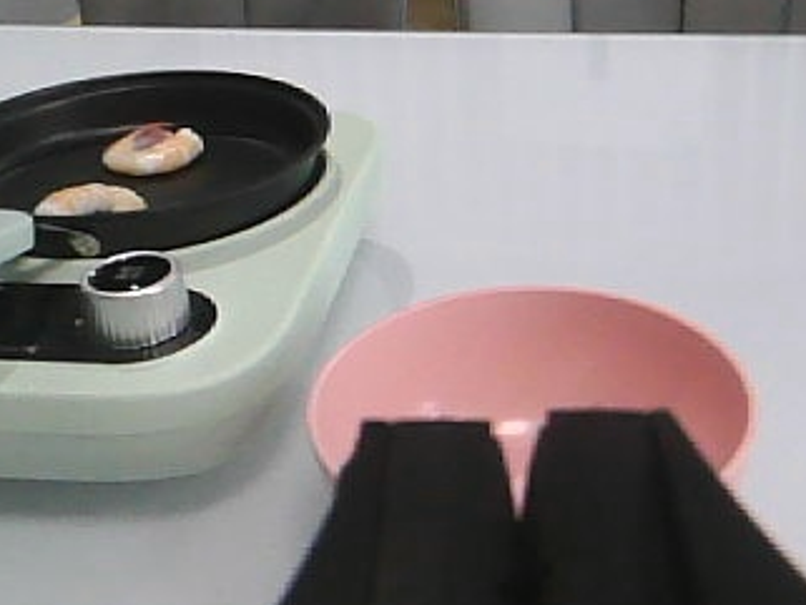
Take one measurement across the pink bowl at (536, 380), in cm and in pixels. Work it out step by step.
Physical size ≈ 13.5 cm
Edge pixels: (310, 396), (752, 396)
Apparent size = 752 − 310 = 442 px
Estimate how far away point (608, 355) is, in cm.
42.4
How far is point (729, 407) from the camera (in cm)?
38.7
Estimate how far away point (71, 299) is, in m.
0.42
